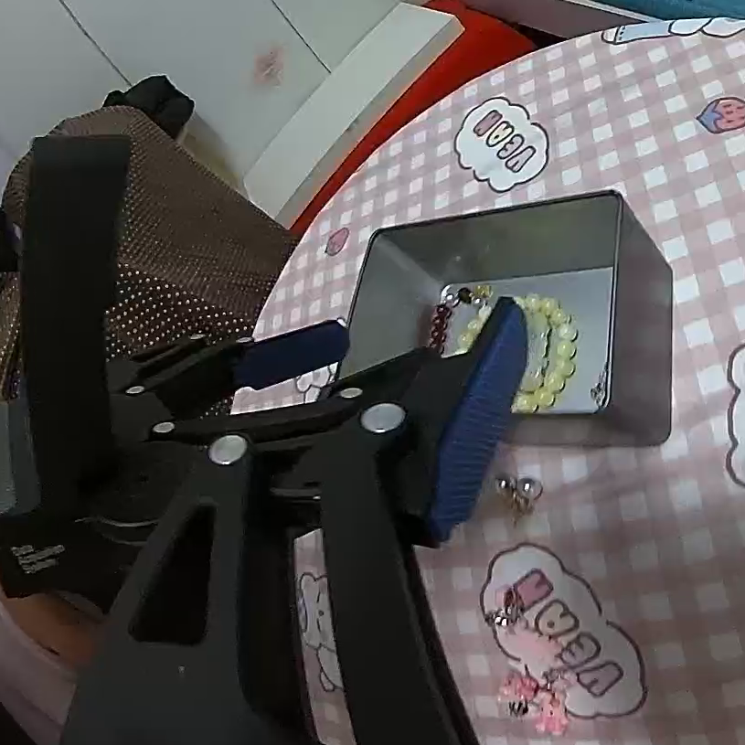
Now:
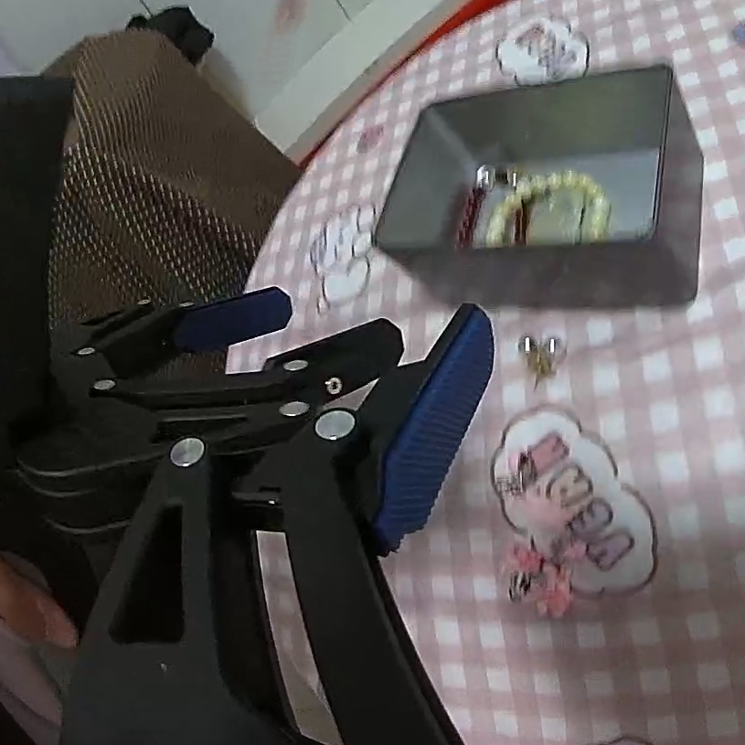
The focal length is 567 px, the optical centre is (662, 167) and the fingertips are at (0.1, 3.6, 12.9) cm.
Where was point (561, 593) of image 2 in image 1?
[557, 716]
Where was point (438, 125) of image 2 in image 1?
[390, 252]
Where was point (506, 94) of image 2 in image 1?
[456, 219]
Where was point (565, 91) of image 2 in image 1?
[516, 215]
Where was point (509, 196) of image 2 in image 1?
[475, 316]
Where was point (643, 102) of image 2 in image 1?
[596, 226]
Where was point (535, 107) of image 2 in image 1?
[490, 223]
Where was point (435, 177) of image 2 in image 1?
[397, 297]
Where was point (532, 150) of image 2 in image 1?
[494, 263]
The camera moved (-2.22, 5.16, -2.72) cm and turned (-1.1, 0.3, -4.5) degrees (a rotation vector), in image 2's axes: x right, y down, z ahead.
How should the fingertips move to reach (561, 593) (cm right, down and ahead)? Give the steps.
Same point in image 1: (557, 716)
Lens distortion: too large to triangulate
Estimated depth: about 18.5 cm
Right of the camera: about -4.2 cm
Down from the camera: about 17.9 cm
From the fingertips = (right, down, depth) - fingertips = (-4.2, 17.9, 18.5) - (0.1, 3.6, 12.9) = (-4.3, 14.3, 5.6) cm
Would the fingertips close on that exact spot? no
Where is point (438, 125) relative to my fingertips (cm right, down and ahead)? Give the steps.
Same point in image 1: (390, 252)
Lens distortion: too large to triangulate
Estimated depth: about 29.8 cm
Right of the camera: about -12.5 cm
Down from the camera: about -2.3 cm
From the fingertips = (right, down, depth) - fingertips = (-12.5, -2.3, 29.8) - (0.1, 3.6, 12.9) = (-12.6, -5.9, 16.9) cm
Would the fingertips close on that exact spot? no
